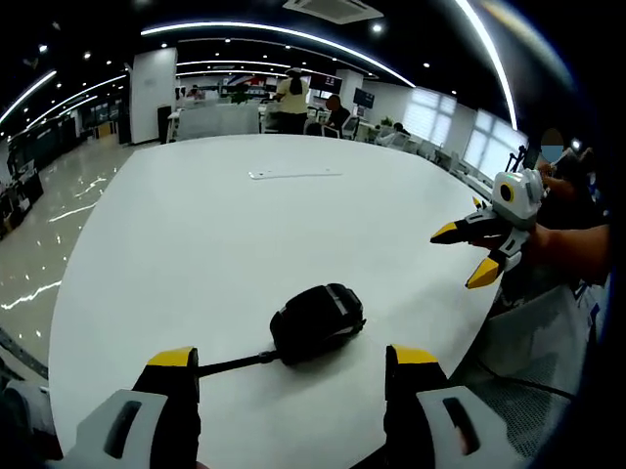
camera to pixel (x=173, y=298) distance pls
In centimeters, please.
Around 22.1 cm.
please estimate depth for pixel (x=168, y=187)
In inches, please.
Around 16.8 in.
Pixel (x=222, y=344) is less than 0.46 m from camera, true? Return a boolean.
True
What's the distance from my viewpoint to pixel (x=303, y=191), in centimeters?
Around 49.9 cm.
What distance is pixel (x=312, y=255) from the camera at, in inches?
Around 12.9 in.
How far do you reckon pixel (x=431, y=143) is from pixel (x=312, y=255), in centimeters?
Around 560.1 cm.
